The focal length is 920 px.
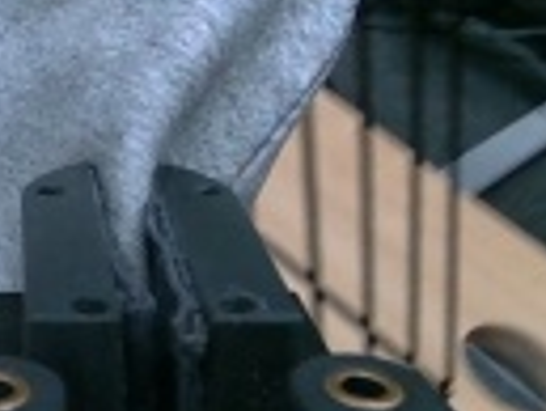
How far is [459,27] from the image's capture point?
6.371 feet

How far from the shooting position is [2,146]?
12.2cm

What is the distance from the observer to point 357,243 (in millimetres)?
480

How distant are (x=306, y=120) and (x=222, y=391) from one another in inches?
18.20

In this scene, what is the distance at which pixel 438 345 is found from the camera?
0.449m

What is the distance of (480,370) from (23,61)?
1.158ft

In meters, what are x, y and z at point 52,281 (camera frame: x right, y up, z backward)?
(-0.019, -0.007, -0.079)

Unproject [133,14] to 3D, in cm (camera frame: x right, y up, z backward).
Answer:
(-1.8, 2.5, -12.0)

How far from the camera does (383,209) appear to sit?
50.3 centimetres

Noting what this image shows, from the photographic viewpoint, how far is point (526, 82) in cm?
192.4

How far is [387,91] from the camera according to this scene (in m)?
1.781

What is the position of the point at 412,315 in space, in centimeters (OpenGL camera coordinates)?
(6.0, -5.0, -45.5)

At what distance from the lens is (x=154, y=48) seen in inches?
4.33

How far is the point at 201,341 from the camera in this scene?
0.078 meters
